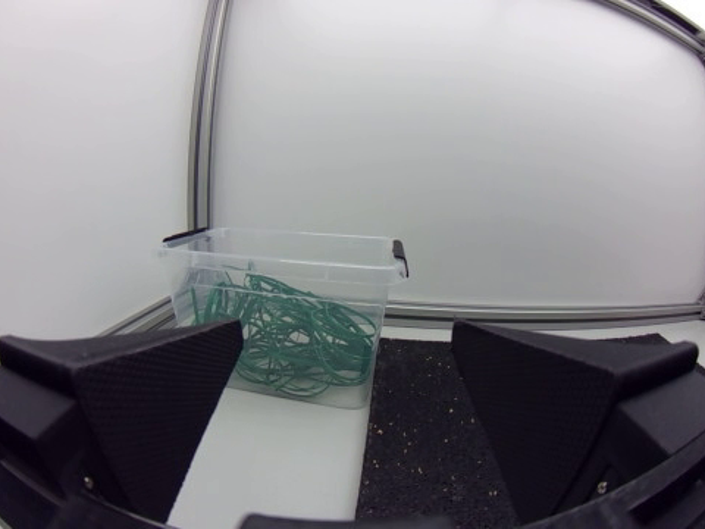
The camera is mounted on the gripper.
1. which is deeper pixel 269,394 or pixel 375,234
Pixel 375,234
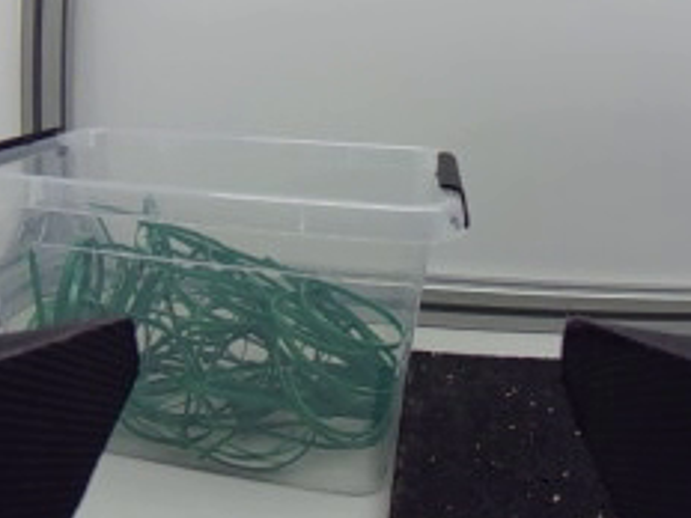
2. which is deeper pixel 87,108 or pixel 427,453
Pixel 87,108
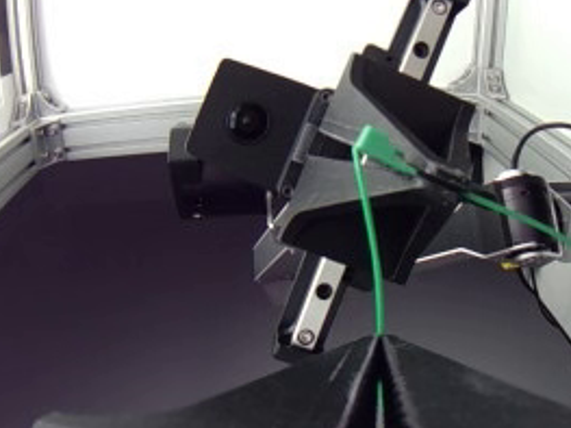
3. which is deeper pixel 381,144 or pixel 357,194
Pixel 357,194
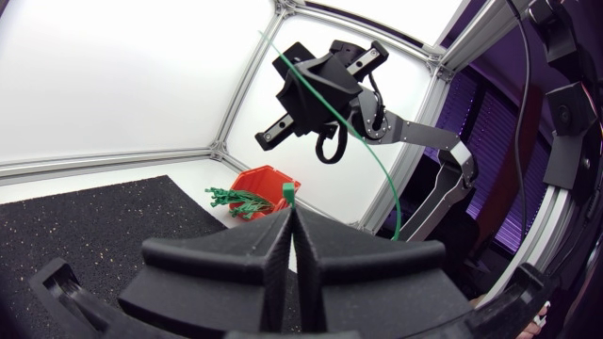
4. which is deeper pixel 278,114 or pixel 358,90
Pixel 278,114
